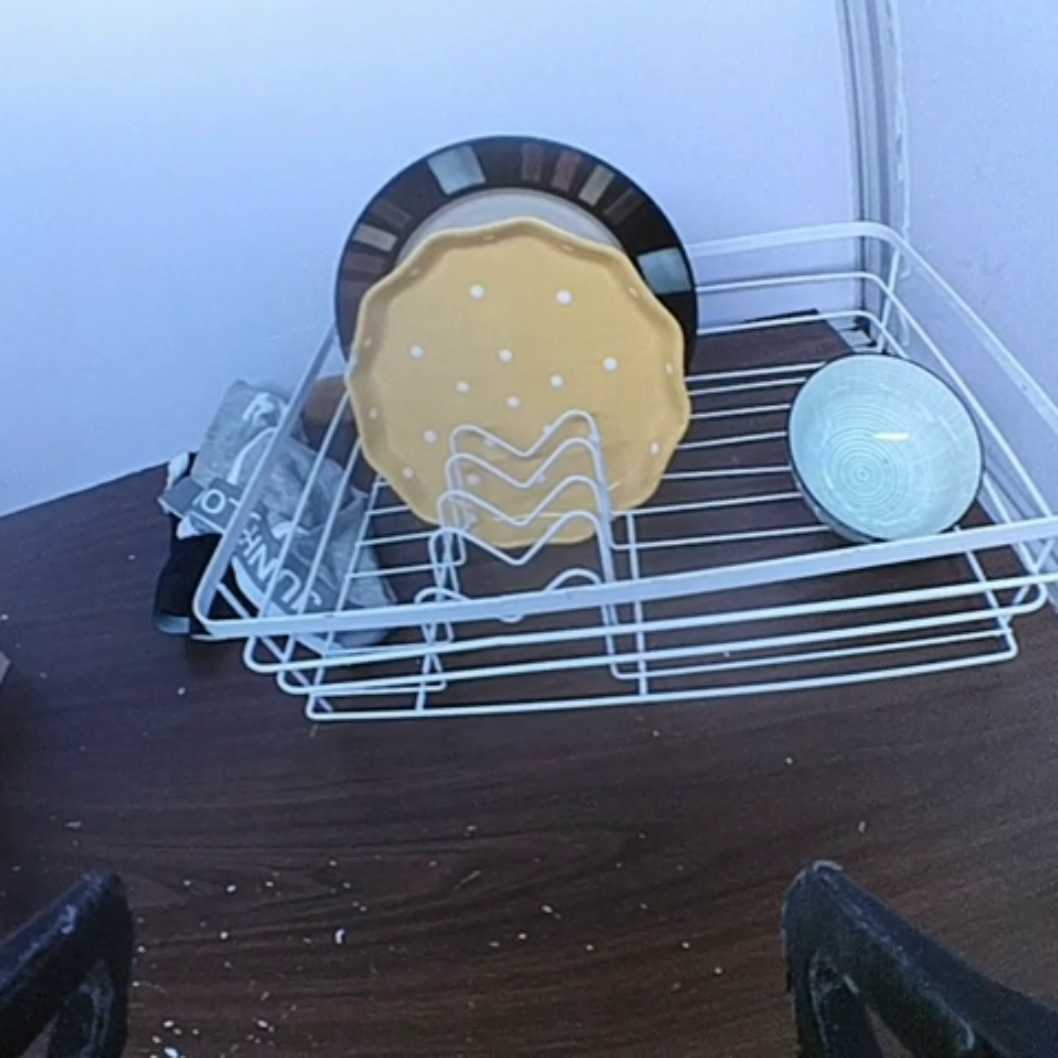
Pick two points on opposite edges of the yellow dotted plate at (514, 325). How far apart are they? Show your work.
True span ~ 19.2 cm
Opposite edges: (354, 410), (682, 354)
Span in the image = sqrt((682 - 354)**2 + (410 - 354)**2) = 333 px
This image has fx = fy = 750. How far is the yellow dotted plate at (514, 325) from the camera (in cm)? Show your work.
Depth = focal length * true span / span in the image = 750 * 19.2 / 333 = 43.2 cm
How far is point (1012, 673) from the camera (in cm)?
29.3
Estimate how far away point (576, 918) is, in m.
0.28
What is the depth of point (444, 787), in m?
0.35
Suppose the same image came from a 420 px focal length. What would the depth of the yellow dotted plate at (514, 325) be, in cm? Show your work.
Depth = focal length * true span / span in the image = 420 * 19.2 / 333 = 24.2 cm
